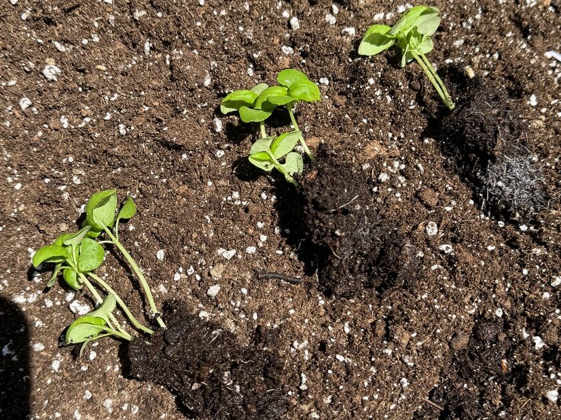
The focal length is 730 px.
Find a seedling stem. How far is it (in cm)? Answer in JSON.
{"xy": [137, 275], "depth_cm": 29.2}
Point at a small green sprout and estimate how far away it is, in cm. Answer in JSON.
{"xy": [86, 276], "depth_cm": 28.8}
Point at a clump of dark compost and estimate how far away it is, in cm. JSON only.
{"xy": [214, 373], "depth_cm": 27.5}
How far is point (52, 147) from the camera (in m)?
0.30
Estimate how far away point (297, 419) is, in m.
0.27
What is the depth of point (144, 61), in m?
0.30
